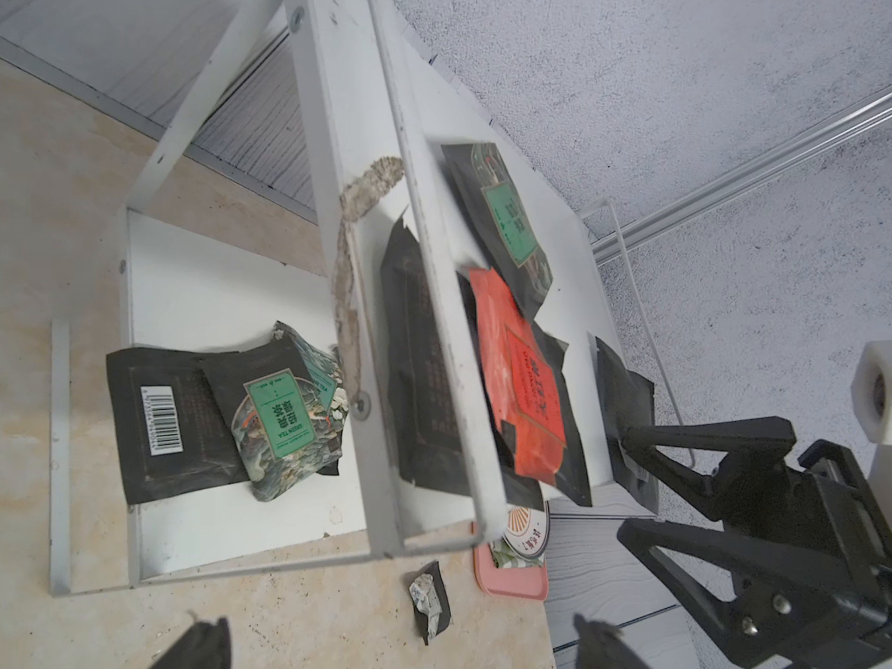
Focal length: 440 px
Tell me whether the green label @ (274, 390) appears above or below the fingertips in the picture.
above
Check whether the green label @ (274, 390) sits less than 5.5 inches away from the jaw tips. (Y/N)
N
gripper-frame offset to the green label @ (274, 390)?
2.8 inches left, 1.8 inches down and 7.5 inches forward
